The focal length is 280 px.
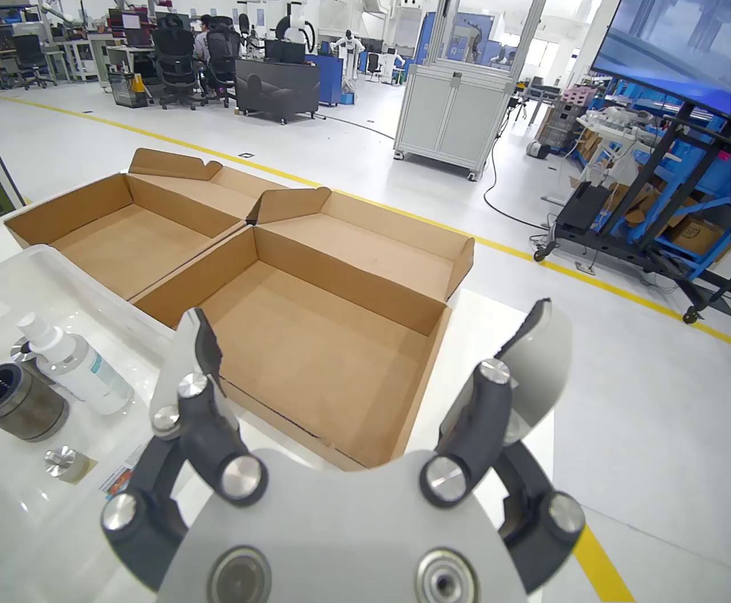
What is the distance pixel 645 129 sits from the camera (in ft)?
5.14

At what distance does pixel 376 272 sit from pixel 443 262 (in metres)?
0.18

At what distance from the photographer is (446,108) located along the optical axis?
2.26m

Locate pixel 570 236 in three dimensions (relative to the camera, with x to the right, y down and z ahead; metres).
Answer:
(1.408, -0.367, 1.736)

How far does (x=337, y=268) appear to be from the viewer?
404 millimetres

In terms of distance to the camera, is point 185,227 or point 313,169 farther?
point 313,169

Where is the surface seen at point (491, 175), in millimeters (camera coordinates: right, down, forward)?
(1374, -1193, 2742)

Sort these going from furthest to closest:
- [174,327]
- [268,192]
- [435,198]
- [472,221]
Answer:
[435,198] → [472,221] → [268,192] → [174,327]

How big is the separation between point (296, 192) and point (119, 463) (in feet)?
1.44

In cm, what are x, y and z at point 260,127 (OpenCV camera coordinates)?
(-109.9, -183.0, 297.8)

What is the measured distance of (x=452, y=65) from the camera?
2.17m

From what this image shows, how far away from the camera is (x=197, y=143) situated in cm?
240.8

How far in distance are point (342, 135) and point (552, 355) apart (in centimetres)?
356.4

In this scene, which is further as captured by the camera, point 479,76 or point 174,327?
point 479,76

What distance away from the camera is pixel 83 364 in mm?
224

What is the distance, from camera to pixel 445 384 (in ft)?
1.14

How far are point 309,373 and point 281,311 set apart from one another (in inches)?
4.24

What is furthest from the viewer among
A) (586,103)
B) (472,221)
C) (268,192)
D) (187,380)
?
(586,103)

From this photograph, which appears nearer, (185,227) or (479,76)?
(185,227)

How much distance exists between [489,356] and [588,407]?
98.5cm

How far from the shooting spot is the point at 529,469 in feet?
0.25

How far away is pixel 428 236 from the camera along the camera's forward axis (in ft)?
1.78

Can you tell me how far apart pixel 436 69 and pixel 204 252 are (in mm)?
2633
